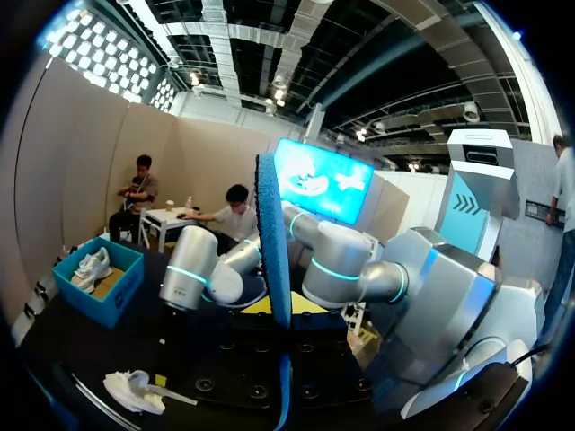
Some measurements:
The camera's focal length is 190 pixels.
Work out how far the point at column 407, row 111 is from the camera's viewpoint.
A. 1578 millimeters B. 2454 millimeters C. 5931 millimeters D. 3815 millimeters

D

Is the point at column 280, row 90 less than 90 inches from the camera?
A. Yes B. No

B

